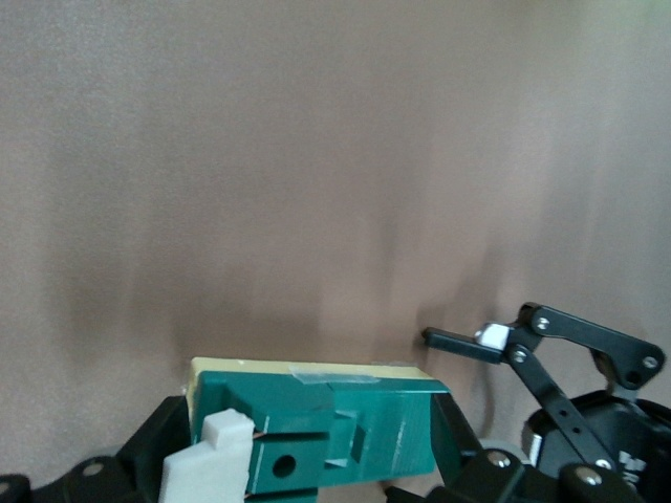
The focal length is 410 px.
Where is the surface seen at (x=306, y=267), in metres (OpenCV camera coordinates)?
(-0.014, 0.007, 0.189)

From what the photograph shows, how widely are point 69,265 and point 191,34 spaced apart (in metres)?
0.10

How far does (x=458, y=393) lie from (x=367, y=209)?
0.420 feet

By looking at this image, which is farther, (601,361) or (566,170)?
(566,170)

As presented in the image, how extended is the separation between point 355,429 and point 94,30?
0.18 m

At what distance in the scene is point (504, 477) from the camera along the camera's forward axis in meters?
0.10

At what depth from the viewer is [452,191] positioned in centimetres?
22.1

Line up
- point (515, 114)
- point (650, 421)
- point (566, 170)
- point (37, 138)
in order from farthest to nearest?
point (566, 170) → point (515, 114) → point (650, 421) → point (37, 138)

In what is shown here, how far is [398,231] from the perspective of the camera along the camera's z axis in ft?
0.68

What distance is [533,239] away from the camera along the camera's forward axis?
254mm

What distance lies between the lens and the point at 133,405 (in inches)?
6.40

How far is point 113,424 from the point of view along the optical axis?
16.0cm

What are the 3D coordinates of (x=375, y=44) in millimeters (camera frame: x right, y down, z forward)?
(18, -99, 190)

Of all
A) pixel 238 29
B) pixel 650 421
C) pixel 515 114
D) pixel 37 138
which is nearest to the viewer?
pixel 37 138

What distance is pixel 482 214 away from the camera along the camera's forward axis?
23.3 cm

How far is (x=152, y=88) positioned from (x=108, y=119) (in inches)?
0.79

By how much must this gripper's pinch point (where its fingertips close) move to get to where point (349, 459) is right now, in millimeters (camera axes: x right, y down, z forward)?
(16, 29, 9)

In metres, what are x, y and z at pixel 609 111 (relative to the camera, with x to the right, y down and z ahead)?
(0.184, -0.096, 0.271)

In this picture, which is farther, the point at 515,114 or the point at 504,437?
the point at 504,437

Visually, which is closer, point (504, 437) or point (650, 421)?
point (650, 421)

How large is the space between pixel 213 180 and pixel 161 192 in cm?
2.0

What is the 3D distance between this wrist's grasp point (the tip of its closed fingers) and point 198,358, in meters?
0.05

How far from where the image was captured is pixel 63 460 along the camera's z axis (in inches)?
6.06

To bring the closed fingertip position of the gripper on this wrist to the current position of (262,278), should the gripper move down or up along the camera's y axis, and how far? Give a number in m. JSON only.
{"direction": "up", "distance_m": 0.049}

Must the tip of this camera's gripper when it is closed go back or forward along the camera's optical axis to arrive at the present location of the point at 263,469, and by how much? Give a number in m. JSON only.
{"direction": "back", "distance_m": 0.024}

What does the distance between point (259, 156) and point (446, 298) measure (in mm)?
128

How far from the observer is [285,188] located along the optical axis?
0.590 ft
